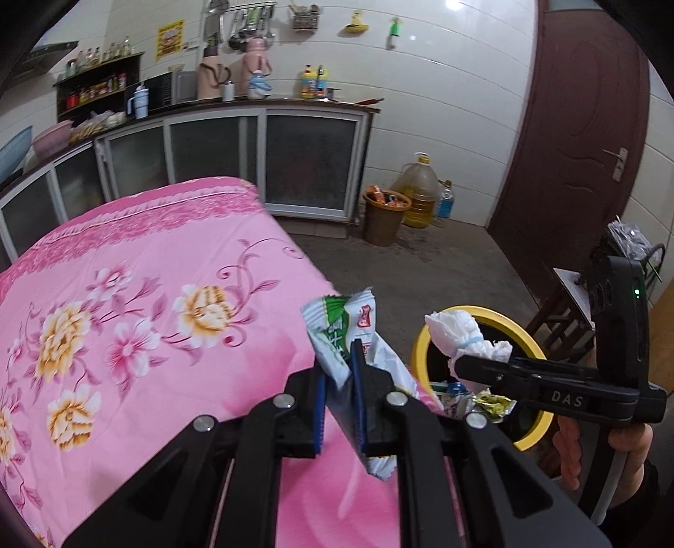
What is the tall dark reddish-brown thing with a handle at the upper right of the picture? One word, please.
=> Door
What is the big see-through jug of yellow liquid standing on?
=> The floor
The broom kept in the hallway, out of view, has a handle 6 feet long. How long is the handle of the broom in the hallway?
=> 6 feet
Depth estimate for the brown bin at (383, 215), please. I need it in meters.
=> 1.33
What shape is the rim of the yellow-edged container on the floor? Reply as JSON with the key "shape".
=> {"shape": "round"}
